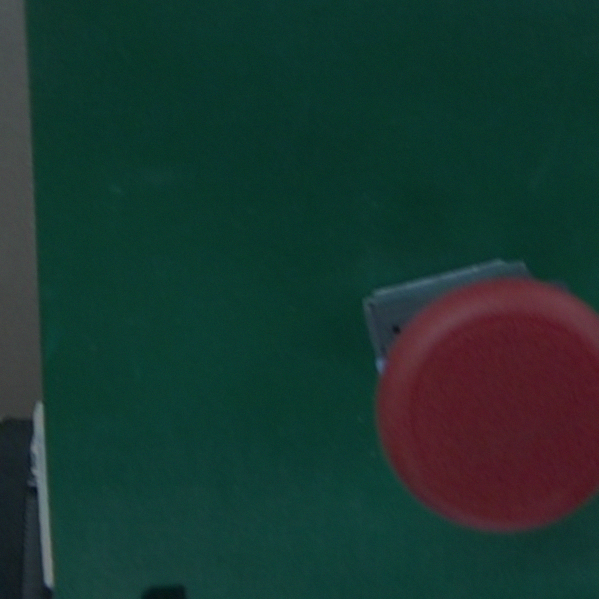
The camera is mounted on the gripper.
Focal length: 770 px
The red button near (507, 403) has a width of 0.047 m.
